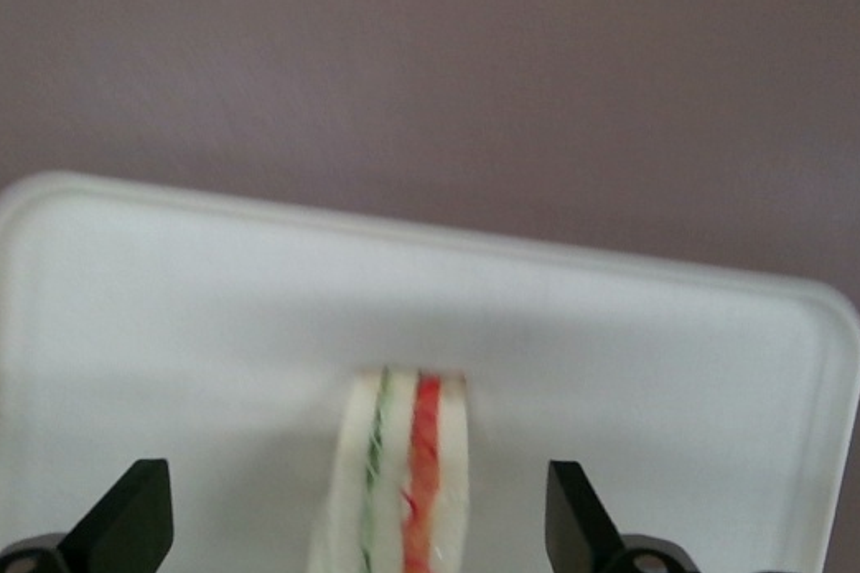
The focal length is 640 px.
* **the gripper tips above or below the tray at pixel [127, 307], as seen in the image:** below
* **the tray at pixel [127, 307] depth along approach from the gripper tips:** 10.8 centimetres
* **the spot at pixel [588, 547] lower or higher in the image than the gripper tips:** lower
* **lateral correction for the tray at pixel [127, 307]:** left by 10.6 centimetres
